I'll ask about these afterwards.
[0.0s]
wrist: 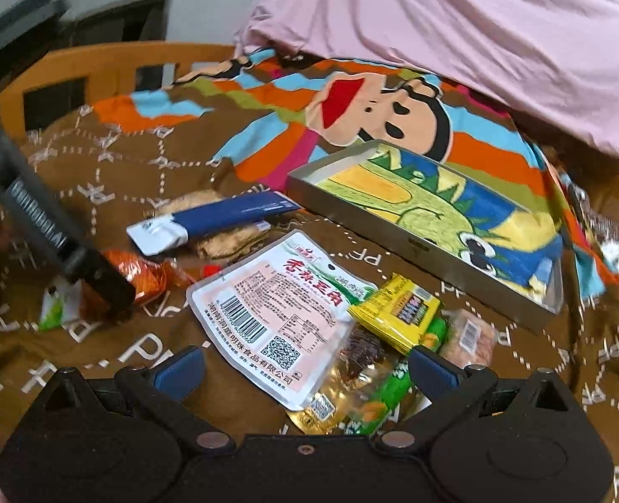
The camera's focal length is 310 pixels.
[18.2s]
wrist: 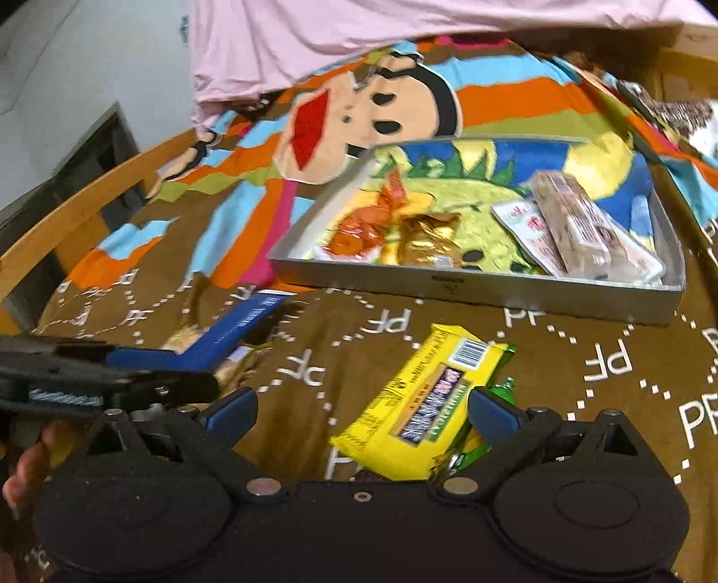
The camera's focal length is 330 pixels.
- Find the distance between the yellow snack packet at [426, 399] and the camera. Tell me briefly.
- 16.5 centimetres from the camera.
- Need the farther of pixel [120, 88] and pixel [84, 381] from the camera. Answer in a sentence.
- Pixel [120, 88] is further away.
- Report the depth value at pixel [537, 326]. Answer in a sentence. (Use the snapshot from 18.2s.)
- The camera is 19.6 centimetres from pixel [537, 326].
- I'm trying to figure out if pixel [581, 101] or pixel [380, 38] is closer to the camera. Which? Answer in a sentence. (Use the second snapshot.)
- Pixel [581, 101] is closer to the camera.
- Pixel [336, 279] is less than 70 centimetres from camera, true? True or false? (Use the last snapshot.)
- True
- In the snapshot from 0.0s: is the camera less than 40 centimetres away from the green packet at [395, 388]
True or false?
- True
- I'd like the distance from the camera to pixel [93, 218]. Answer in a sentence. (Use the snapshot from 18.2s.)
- The camera is 45.0 centimetres from pixel [93, 218].
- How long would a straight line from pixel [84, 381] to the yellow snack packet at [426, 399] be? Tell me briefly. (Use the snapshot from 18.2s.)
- Straight line: 16.9 centimetres.
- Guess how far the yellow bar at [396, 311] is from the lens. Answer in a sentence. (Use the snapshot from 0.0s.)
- That's 22.0 centimetres.
